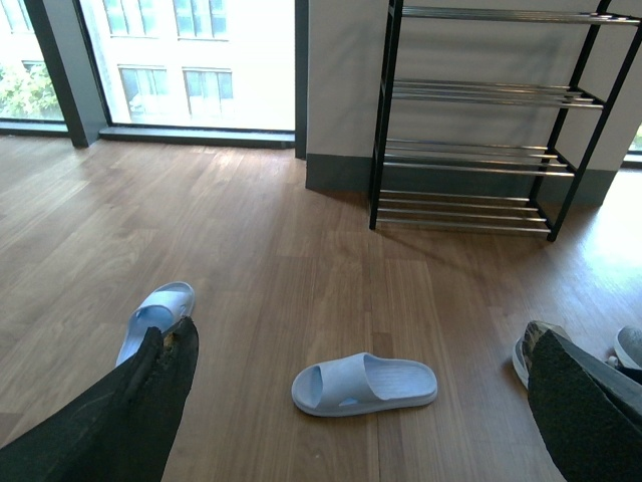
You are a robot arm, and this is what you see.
From the camera's point of view, is the surface at <635, 314> more than 0.4m away?
yep

How far is the surface at <20, 244> from me, looking through this camera? Round it.
1.01m

Does the surface at <406, 463> appear deeper in the image than the surface at <399, 328>?
nope

Less than 2.4m between the lens and the surface at <579, 58>?
yep

Under 2m from the camera, the surface at <313, 191>?
yep

how far between the surface at <579, 58> and the surface at <399, 328>
Round it.
0.88m

